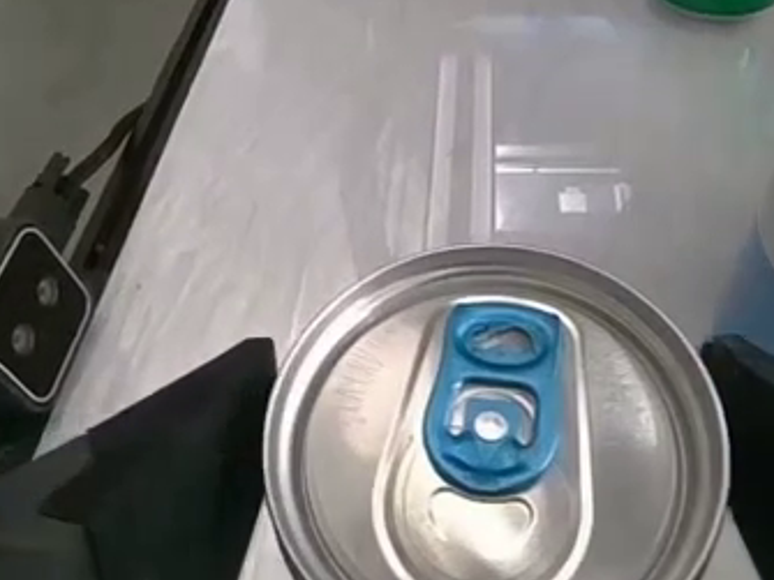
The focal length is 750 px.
[request] distance from fingertips to the blue-tab can at (495, 444)?
[reply] 0.03 meters.
